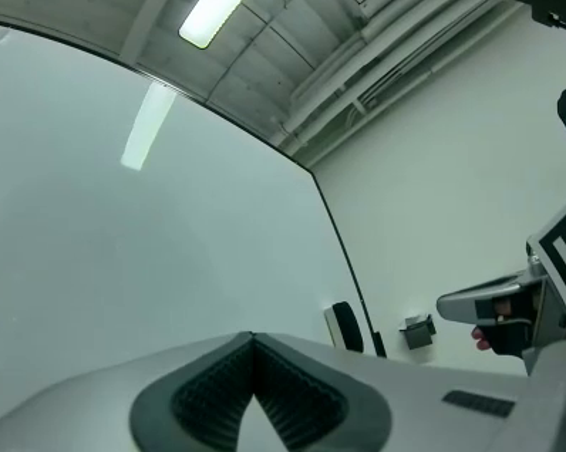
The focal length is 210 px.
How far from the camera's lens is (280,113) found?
180.8cm

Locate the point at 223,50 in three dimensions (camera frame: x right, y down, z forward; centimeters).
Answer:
(-37.3, -124.2, 123.2)

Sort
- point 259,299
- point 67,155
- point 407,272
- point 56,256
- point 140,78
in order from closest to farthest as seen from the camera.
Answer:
point 56,256 < point 67,155 < point 259,299 < point 140,78 < point 407,272

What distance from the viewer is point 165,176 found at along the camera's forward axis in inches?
11.11

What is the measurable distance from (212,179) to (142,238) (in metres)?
0.179

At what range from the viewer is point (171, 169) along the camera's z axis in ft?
0.976

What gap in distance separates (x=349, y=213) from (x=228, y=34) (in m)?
1.545

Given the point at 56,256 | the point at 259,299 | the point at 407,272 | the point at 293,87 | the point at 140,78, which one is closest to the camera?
the point at 56,256

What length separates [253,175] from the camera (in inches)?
18.61

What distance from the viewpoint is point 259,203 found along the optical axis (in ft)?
1.414

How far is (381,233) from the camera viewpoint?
1.428 meters

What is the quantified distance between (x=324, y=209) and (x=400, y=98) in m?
1.556

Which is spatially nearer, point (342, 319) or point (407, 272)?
point (342, 319)

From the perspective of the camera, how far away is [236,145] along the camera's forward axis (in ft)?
1.603

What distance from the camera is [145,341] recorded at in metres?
0.164

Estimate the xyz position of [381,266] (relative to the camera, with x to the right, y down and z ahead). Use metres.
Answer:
(0.655, 0.262, 1.368)

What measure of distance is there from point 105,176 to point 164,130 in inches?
6.45

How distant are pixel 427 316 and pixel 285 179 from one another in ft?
3.657

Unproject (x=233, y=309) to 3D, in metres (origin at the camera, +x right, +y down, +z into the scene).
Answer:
(-0.062, 0.109, 0.263)

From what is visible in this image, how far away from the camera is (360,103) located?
152.7 centimetres

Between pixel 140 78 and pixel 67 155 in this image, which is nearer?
pixel 67 155

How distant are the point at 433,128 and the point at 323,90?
82.5 cm

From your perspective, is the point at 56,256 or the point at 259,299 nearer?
the point at 56,256
